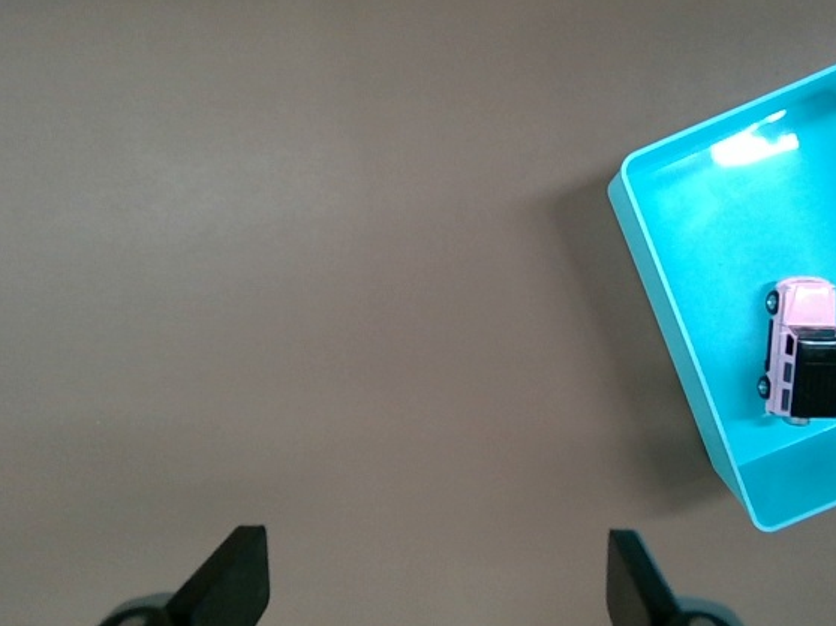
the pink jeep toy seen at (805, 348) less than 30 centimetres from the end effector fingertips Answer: nope
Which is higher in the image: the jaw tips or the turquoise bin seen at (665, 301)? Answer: the turquoise bin seen at (665, 301)
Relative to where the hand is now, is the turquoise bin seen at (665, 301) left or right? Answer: right
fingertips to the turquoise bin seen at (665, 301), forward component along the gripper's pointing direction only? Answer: 30.6 centimetres
